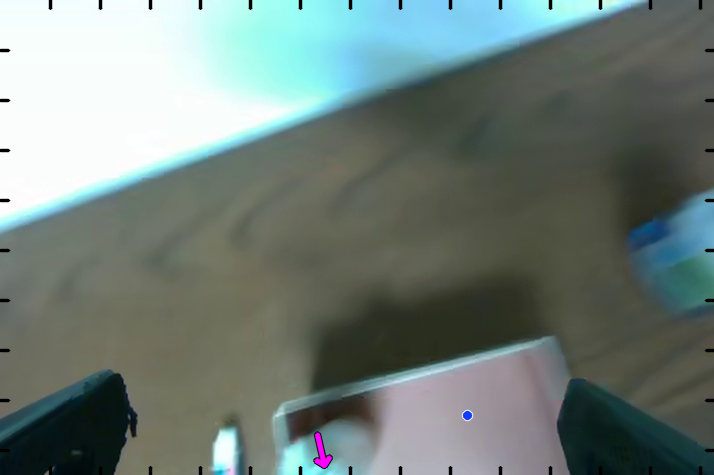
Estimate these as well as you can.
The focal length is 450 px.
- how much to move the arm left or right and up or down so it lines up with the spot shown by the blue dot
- 108 mm to the right; 216 mm down
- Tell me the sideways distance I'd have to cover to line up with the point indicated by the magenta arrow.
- 8 mm to the left
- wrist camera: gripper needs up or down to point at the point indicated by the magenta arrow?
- down
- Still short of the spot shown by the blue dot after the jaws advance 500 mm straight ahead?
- no
